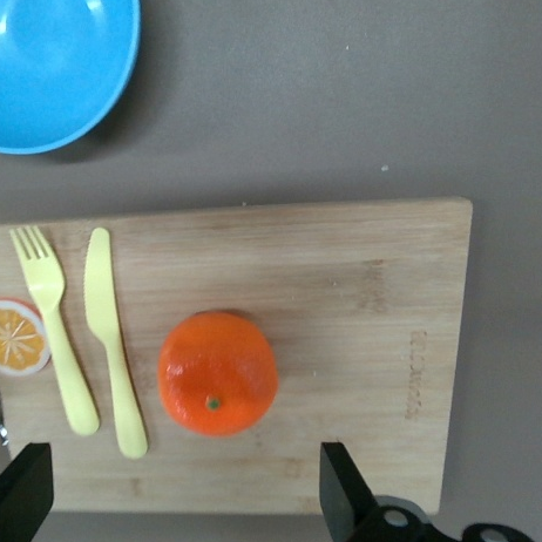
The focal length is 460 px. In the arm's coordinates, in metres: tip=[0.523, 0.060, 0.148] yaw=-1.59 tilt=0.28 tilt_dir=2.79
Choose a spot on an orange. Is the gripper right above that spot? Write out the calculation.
Orange: pixel (216, 364)
Spot straight below the gripper: (220, 297)
Offset right in the image ≈ 0.001 m
Offset up in the image ≈ -0.019 m
Image right, in the arm's axes = (cos(yaw), sin(yaw)) = (cos(-1.59), sin(-1.59)) = (-0.019, -1.000)
Image up, in the arm's axes = (-sin(yaw), cos(yaw)) = (1.000, -0.019)
Move = offset right × image right + offset up × image up = 0.001 × (-0.019, -1.000) + (-0.019) × (1.000, -0.019) = (-0.019, -0.001) m
Target = tip + move = (0.523, 0.060) + (-0.019, -0.001) = (0.504, 0.059) m
Distance to move = √((-0.019)² + (-0.001)²) = 0.019 m
Lined up (within 0.02 m)? 0.019 < 0.02, so yes
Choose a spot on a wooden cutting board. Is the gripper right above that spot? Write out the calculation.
Wooden cutting board: pixel (351, 286)
Spot straight below the gripper: (220, 297)
Offset right in the image ≈ 0.084 m
Offset up in the image ≈ 0.009 m
Image right, in the arm's axes = (cos(yaw), sin(yaw)) = (cos(-1.59), sin(-1.59)) = (-0.019, -1.000)
Image up, in the arm's axes = (-sin(yaw), cos(yaw)) = (1.000, -0.019)
Move = offset right × image right + offset up × image up = 0.084 × (-0.019, -1.000) + 0.009 × (1.000, -0.019) = (0.007, -0.084) m
Target = tip + move = (0.523, 0.060) + (0.007, -0.084) = (0.530, -0.024) m
Distance to move = √(0.007² + (-0.084)²) = 0.084 m
Lined up (within 0.02 m)? 0.084 ≥ 0.02, so no
